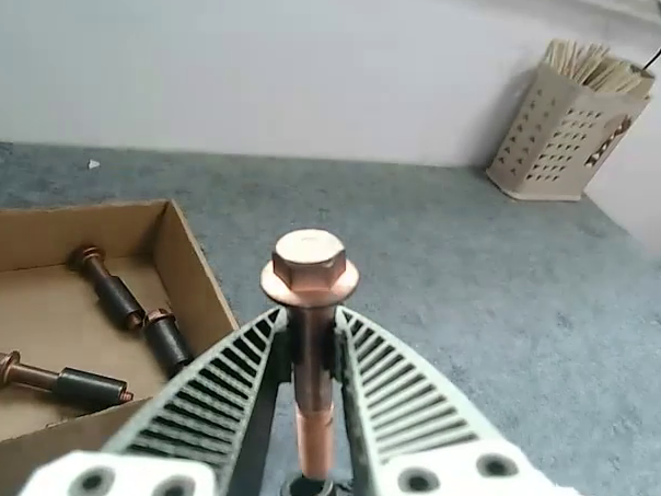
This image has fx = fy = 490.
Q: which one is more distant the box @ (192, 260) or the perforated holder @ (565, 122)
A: The perforated holder.
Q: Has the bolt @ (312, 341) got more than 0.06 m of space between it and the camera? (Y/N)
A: Y.
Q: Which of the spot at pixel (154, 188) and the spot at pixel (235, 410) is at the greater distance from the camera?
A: The spot at pixel (154, 188).
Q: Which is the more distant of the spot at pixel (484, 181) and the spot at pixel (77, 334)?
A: The spot at pixel (484, 181).
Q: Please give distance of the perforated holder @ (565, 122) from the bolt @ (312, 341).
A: 0.578 m.
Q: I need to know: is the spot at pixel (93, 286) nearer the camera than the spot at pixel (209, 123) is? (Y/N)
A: Y.
